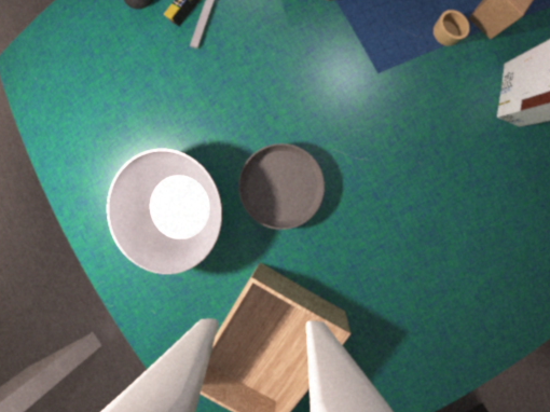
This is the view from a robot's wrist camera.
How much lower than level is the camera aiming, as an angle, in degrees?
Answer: About 83°.
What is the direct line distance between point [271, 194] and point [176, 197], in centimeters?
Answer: About 10.4cm.
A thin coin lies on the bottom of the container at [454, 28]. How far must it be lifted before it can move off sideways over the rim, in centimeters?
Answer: About 2.3cm.
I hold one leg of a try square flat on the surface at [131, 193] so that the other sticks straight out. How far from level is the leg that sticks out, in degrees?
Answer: About 29°.
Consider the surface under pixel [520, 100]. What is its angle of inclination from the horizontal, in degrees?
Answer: About 90°.
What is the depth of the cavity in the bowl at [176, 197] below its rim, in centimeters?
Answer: About 5.1cm.
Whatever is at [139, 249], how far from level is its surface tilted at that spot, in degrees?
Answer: About 69°.
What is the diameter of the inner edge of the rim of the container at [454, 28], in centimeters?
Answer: About 2.8cm.
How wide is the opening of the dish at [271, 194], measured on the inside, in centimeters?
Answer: About 8.3cm.
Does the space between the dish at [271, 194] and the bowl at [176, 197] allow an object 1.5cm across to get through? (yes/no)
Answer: Yes.
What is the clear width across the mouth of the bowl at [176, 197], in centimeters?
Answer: About 11.9cm.
